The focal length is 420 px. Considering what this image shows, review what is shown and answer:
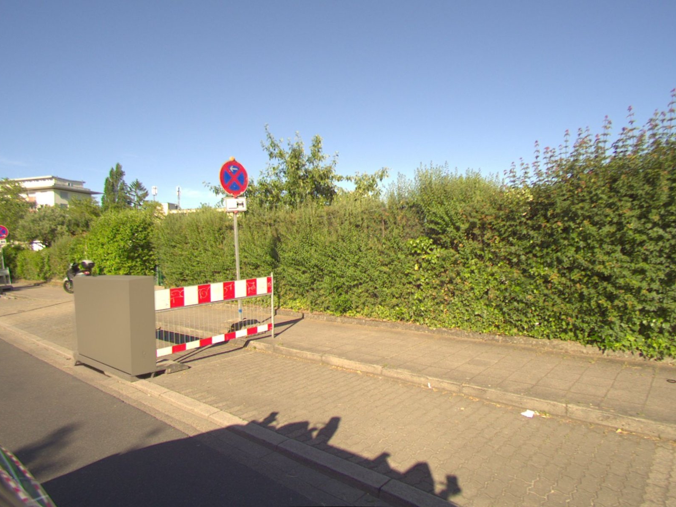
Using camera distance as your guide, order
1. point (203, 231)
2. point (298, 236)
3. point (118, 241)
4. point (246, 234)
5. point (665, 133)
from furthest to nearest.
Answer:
point (118, 241) > point (203, 231) > point (246, 234) > point (298, 236) > point (665, 133)

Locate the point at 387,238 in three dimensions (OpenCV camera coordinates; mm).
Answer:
(878, -255, 7518)

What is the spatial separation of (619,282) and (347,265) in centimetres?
430

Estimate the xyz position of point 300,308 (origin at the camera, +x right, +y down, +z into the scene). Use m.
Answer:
(-0.78, 1.10, 8.72)

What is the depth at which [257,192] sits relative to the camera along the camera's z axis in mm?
11556

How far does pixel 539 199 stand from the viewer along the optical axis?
581 centimetres

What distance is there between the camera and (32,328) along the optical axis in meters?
8.79

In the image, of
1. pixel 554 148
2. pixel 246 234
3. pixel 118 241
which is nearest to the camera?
pixel 554 148

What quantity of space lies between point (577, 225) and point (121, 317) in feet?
29.8

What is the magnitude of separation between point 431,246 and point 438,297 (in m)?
0.83

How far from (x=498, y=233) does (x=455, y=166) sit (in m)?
1.30

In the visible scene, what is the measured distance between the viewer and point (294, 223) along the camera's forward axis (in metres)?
9.00

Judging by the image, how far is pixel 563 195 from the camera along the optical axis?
219 inches

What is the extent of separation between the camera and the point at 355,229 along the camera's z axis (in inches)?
311

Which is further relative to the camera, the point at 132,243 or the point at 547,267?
the point at 132,243

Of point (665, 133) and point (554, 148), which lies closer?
point (665, 133)

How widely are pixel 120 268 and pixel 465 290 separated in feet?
44.8

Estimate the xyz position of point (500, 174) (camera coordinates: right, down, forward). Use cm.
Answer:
(252, -118, 650)

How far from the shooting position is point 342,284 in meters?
8.15

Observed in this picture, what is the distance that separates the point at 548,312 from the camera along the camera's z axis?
5.66 metres

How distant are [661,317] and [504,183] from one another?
266 cm

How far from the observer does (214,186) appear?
11.2 m

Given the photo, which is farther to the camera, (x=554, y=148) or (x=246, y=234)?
(x=246, y=234)
